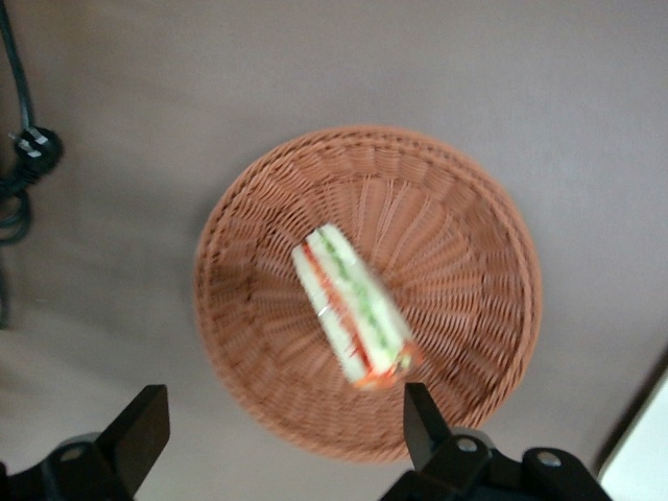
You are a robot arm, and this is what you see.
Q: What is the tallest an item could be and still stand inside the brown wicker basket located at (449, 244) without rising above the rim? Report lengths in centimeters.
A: 4.4
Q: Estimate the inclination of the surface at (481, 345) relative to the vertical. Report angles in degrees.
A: 30
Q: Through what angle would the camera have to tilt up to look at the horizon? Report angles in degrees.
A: 77
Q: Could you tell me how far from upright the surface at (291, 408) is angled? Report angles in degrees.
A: 28
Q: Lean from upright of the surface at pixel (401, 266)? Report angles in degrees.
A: 87
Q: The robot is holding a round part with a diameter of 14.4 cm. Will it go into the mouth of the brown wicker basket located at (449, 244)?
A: Yes.
